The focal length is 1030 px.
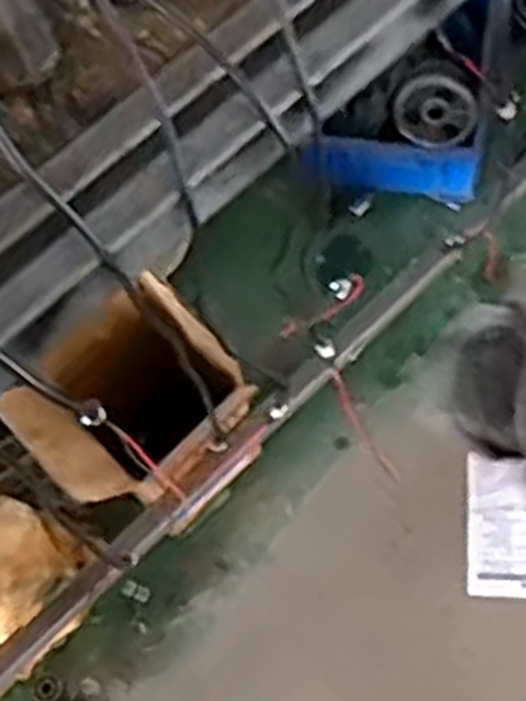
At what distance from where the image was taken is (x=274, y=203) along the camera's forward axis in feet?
5.204

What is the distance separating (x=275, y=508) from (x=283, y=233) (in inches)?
16.54

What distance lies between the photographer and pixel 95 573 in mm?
1342

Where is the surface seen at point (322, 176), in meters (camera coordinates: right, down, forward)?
(0.094, -0.271, 1.606)

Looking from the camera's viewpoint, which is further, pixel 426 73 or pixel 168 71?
pixel 426 73

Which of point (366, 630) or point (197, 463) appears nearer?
point (197, 463)

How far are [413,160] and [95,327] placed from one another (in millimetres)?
543

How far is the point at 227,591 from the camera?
4.680 feet

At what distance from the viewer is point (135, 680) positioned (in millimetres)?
1388

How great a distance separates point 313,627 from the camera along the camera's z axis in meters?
1.414

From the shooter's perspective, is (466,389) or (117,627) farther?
(117,627)

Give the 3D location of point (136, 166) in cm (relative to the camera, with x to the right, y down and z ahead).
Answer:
(-9.6, -14.1, 80.5)

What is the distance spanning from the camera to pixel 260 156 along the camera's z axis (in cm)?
80.9

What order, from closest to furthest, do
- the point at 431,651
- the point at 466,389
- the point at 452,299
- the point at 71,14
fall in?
the point at 466,389, the point at 71,14, the point at 431,651, the point at 452,299

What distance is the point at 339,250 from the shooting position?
1.601m

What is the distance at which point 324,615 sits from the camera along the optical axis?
1.418 metres

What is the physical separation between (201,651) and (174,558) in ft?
0.438

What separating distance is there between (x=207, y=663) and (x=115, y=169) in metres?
0.815

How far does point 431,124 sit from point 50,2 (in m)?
0.781

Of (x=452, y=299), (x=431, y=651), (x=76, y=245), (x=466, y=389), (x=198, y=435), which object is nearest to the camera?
(x=466, y=389)

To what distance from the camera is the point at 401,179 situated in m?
1.551

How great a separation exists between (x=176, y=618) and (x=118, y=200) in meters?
0.792

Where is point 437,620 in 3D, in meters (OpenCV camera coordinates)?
(0.241, 0.372, 1.413)
